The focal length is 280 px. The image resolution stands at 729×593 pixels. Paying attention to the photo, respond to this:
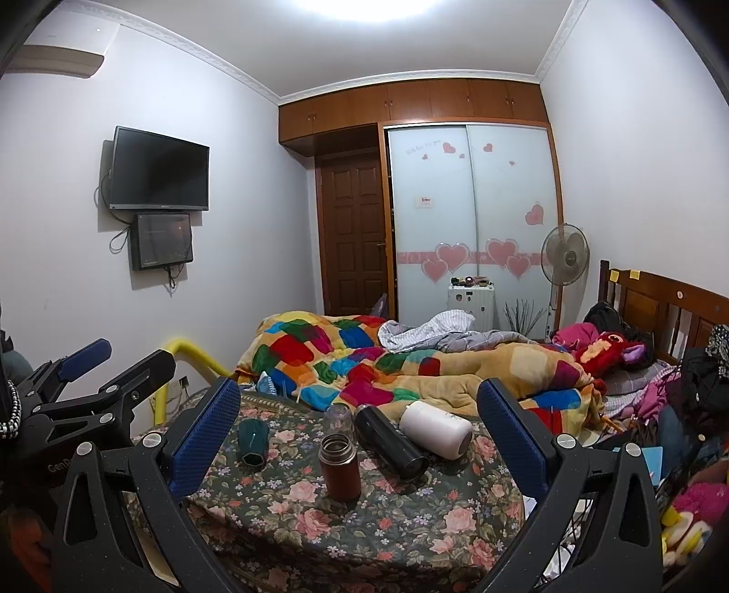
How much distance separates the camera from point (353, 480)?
1.261ft

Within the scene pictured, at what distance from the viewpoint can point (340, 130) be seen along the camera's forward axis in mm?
2291

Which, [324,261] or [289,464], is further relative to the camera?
[324,261]

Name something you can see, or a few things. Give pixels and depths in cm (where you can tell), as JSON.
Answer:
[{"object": "white cup", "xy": [435, 429], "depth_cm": 46.7}, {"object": "dark green faceted cup", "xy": [251, 440], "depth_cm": 49.0}, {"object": "floral-cloth table", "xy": [410, 524], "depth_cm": 33.4}, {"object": "dark red flask", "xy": [339, 472], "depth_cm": 36.9}, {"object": "black flask", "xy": [391, 442], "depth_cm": 46.6}, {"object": "small clear jar", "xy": [338, 417]}]

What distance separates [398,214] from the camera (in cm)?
232.6

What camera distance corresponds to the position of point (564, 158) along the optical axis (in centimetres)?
159.7

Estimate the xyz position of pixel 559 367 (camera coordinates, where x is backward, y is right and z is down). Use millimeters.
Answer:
(-702, 646, 207)

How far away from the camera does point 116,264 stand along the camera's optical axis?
101.6cm

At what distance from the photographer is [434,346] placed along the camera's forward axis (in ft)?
3.499

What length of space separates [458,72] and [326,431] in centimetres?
280.6

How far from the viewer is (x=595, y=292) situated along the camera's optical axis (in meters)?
1.407

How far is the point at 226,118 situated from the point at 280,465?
2.280m

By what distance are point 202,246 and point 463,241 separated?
1990mm

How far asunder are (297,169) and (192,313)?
81.50 inches

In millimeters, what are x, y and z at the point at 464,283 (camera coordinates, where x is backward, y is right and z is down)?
(-2061, 837, -141)

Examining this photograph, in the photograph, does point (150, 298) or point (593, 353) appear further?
point (150, 298)

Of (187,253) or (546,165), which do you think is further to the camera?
(546,165)

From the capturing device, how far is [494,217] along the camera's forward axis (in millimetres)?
2065
